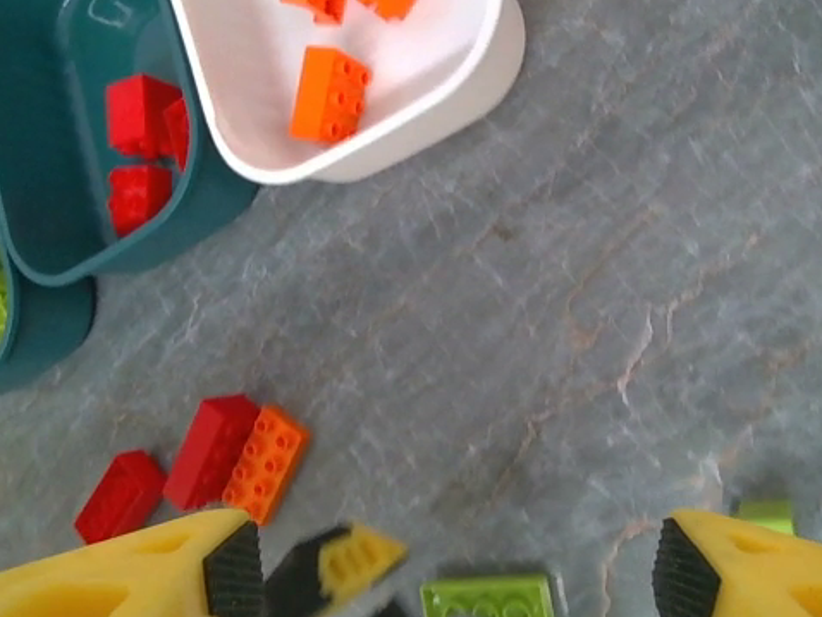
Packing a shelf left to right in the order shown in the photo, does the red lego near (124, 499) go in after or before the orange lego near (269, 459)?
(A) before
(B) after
A
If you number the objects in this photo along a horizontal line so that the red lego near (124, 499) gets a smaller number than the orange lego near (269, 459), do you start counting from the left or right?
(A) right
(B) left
B
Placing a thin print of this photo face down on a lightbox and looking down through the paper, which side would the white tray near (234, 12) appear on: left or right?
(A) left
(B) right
B
